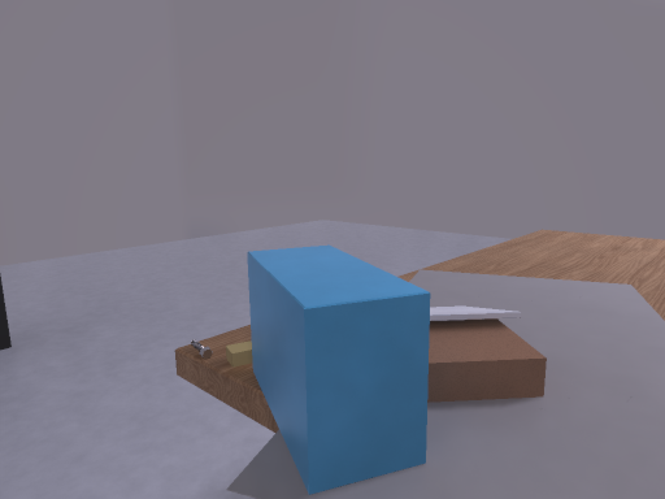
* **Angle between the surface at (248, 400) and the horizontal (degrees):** 90 deg
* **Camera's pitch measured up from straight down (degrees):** 79 deg
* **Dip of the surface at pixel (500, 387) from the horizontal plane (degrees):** 90 deg
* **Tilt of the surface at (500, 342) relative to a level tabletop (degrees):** 0 deg
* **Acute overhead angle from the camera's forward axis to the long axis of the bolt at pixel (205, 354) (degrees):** 37 deg
